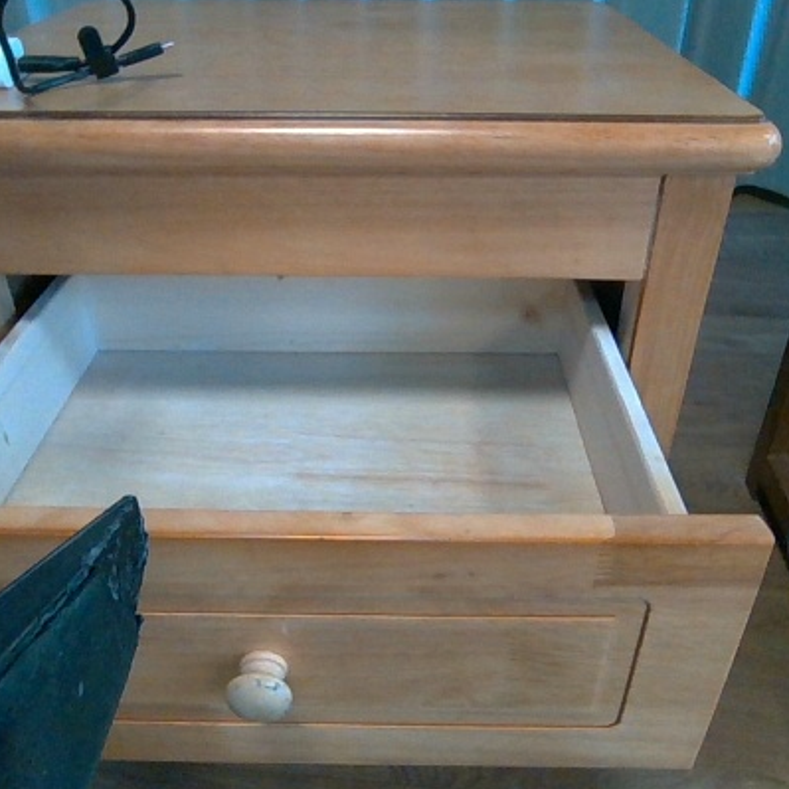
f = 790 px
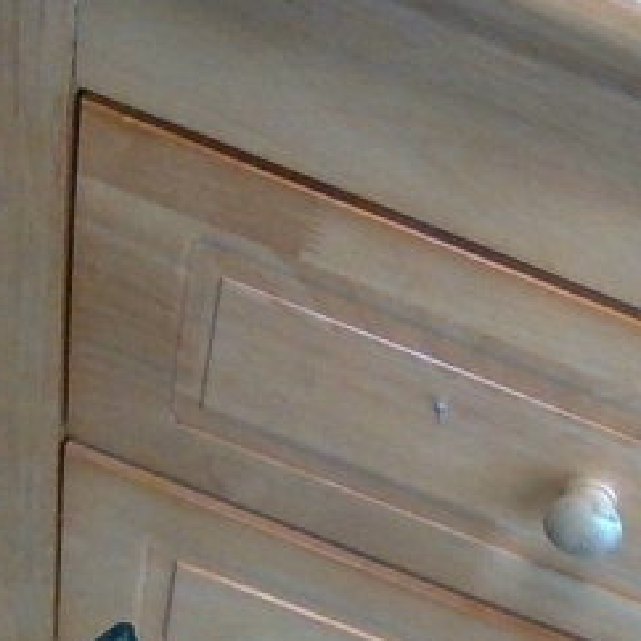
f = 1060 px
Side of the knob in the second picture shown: right.
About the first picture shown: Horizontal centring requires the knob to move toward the right.
